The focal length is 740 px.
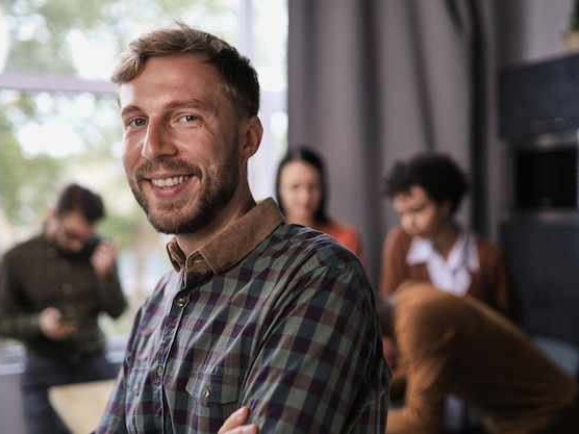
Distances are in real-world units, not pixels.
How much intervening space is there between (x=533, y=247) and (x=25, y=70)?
106 inches

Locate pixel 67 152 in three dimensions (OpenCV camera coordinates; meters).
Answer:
(-1.14, -0.33, 3.77)

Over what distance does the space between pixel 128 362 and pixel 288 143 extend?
255 cm

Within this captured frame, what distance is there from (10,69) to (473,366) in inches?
104

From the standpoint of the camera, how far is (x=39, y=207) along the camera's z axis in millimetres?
3729

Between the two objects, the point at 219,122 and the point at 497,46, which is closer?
the point at 219,122

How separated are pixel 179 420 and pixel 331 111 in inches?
118

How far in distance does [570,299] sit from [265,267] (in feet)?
9.07

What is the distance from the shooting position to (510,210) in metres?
3.89

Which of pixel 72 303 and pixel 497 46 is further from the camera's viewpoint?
pixel 497 46

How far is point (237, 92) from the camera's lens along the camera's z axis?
123 centimetres

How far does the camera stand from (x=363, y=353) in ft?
3.55

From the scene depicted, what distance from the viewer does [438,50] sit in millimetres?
4260

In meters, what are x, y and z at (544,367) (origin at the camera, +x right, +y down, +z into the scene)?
(0.84, 0.50, 2.42)

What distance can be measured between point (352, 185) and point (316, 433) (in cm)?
310

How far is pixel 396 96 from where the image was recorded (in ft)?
13.7

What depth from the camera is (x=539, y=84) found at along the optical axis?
12.0 feet

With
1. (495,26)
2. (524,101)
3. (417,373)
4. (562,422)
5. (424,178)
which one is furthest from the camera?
(495,26)

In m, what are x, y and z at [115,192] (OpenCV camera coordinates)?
(-0.92, -0.13, 3.87)

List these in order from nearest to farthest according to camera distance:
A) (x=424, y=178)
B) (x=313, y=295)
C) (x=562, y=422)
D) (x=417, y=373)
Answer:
1. (x=313, y=295)
2. (x=417, y=373)
3. (x=562, y=422)
4. (x=424, y=178)

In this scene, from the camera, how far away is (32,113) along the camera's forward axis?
146 inches

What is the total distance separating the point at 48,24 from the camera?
3.68m

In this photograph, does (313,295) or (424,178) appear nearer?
(313,295)
